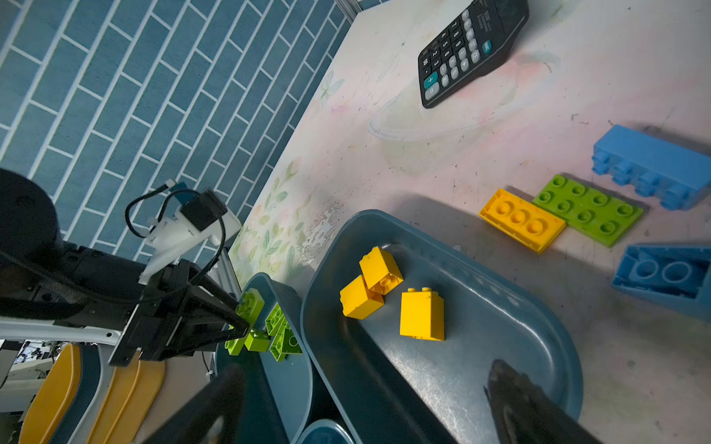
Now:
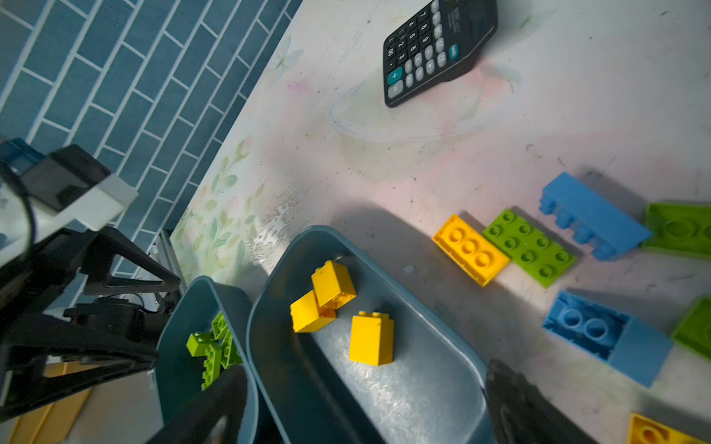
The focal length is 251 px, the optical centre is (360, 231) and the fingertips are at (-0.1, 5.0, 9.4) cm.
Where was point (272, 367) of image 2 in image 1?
[326, 350]
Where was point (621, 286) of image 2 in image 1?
[702, 234]
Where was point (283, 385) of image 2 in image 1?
[337, 367]
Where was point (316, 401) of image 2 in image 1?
[368, 383]
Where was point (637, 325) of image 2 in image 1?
out of view
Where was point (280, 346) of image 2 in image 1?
[330, 333]
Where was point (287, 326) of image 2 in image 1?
[337, 313]
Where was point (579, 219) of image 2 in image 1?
[642, 167]
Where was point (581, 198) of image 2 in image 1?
[642, 145]
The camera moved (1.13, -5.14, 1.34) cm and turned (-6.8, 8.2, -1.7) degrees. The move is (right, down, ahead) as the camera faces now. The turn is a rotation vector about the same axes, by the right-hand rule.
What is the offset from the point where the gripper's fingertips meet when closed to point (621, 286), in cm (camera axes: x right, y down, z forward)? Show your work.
In image 1: (702, 234)
Lens distortion: small
Corrected for the turn = (702, 234) rotated by (6.8, -8.2, 1.7) degrees = (617, 214)
Parallax in y = 214 − 286 = -72 px
Pixels from centre = 214 − 231 = -17 px
Depth = (focal length × move down − pixels from centre × move ahead) ÷ parallax = (251 × (-5.14) − (-17) × 1.34) ÷ (-72) = (-1290.14 − (-22.78)) ÷ (-72) = -1267.36 ÷ (-72) = 17.6 cm
Right of the camera ≈ 18.3 cm
Down from the camera ≈ 3.6 cm
From the fingertips = (right, down, depth) − fingertips = (18.3, 3.6, 17.6) − (-0.1, 5.0, 9.4) = (18.4, -1.4, 8.2) cm
If I closed now, would that point be between the fingertips? no
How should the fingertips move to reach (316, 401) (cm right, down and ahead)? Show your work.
In image 1: (368, 383)
Lens distortion: small
Corrected for the turn = (368, 383) rotated by (6.8, -8.2, 1.7) degrees = (329, 345)
Parallax in y = 345 − 401 = -56 px
Pixels from centre = 345 − 231 = 114 px
Depth = (focal length × move down − pixels from centre × move ahead) ÷ parallax = (251 × (-5.14) − 114 × 1.34) ÷ (-56) = (-1290.14 − 152.76) ÷ (-56) = -1442.9 ÷ (-56) = 25.8 cm
Right of the camera ≈ -4.5 cm
Down from the camera ≈ 16.4 cm
From the fingertips = (right, down, depth) − fingertips = (-4.5, 16.4, 25.8) − (-0.1, 5.0, 9.4) = (-4.4, 11.4, 16.4) cm
If I closed now, would that point be between the fingertips? no
